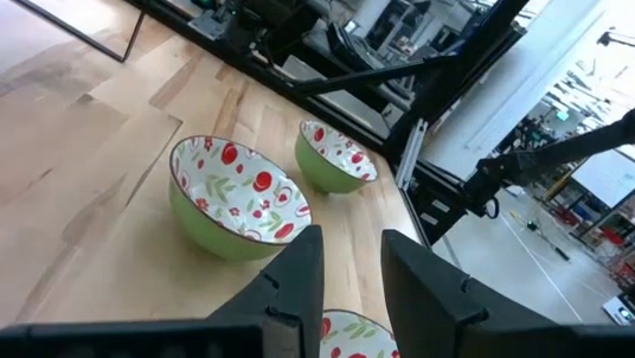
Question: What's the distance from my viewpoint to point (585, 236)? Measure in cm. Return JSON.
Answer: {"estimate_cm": 418.6}

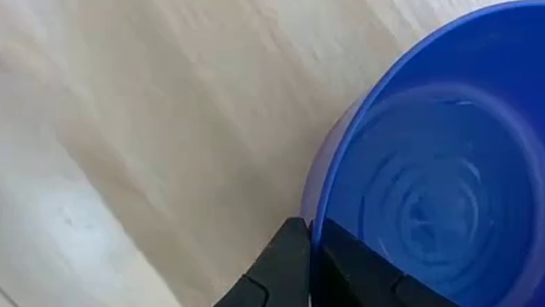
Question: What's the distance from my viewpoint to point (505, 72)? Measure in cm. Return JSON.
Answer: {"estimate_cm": 13.6}

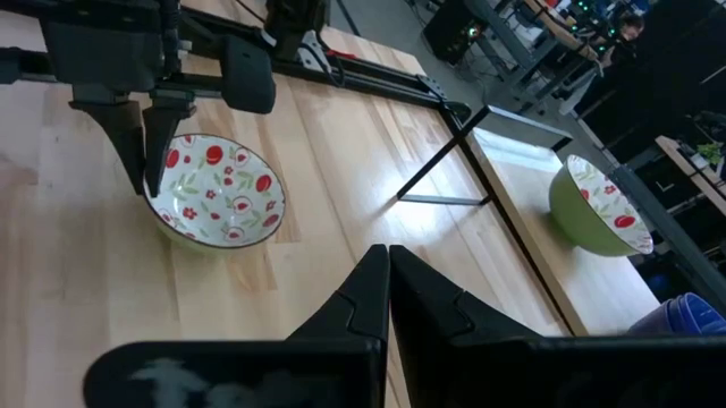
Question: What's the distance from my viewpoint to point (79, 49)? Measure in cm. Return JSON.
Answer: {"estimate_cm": 20.1}

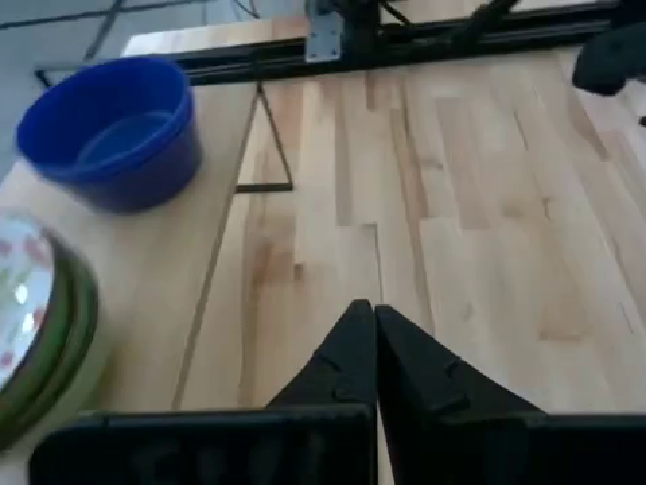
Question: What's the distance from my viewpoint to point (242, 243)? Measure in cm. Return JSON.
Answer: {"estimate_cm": 47.6}

